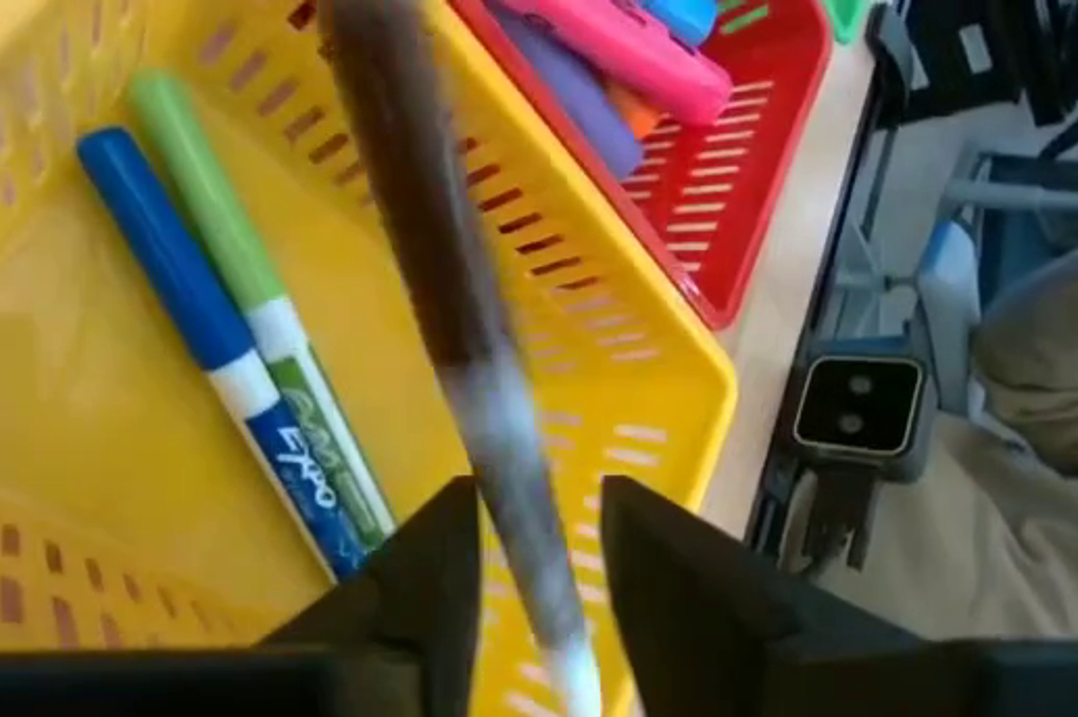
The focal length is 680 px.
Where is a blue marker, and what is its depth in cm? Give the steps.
Location: (178, 269)
Opposite edges: (201, 365), (251, 335)
Size in pixels = √((251 − 201)² + (365 − 335)²) = 58 px
Physical size ≈ 1.1 cm
Distance = focal length × physical size ÷ size in pixels = 680 × 1.1 ÷ 58 = 12.9 cm
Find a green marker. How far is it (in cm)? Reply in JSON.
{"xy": [238, 251], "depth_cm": 13.6}
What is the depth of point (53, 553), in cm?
12.4
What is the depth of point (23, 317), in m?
0.124
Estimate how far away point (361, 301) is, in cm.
17.2
